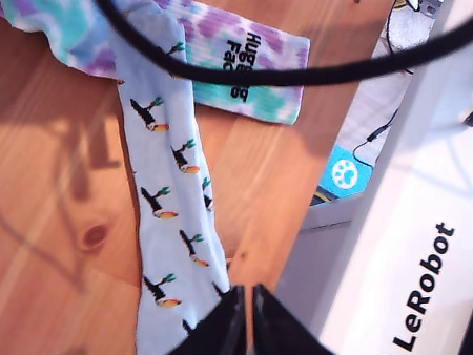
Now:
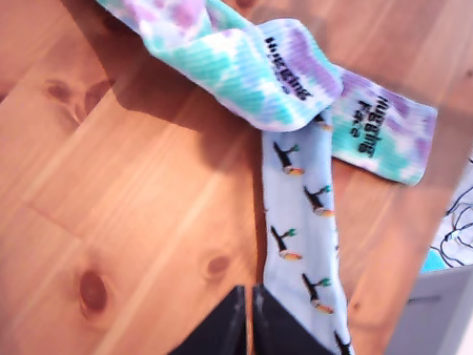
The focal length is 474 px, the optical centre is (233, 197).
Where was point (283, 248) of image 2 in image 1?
[157, 208]
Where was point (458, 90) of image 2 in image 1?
[344, 19]
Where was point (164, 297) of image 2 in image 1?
[39, 275]
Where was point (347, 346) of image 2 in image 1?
hidden
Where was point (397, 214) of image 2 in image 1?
[283, 159]
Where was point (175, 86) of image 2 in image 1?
[23, 48]
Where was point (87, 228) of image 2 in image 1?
out of view
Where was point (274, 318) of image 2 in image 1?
on the gripper
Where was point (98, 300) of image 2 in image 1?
out of view
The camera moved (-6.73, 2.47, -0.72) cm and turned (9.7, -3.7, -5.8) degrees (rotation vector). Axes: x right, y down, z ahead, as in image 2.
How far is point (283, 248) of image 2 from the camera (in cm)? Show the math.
Same point in image 1: (157, 208)
Lens distortion: small
Without the rotation = (157, 208) rotated by (-9.7, 3.7, 5.8) degrees = (182, 283)
Disparity in x = 182 − 283 = -101 px
Pixels from centre = 182 − 233 = -51 px
Depth = (focal length × move right − pixels from centre × move ahead) ÷ disparity = (474 × (-6.73) − (-51) × (-0.72)) ÷ (-101) = (-3190.02 − 36.72) ÷ (-101) = -3226.74 ÷ (-101) = 31.9 cm
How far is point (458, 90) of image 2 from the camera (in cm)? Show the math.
Same point in image 1: (344, 19)
Lens distortion: small
Without the rotation = (344, 19) rotated by (-9.7, 3.7, 5.8) degrees = (384, 117)
Disparity in x = 384 − 458 = -74 px
Pixels from centre = 384 − 233 = 151 px
Depth = (focal length × move right − pixels from centre × move ahead) ÷ disparity = (474 × (-6.73) − 151 × (-0.72)) ÷ (-74) = (-3190.02 − (-108.72)) ÷ (-74) = -3081.3 ÷ (-74) = 41.6 cm
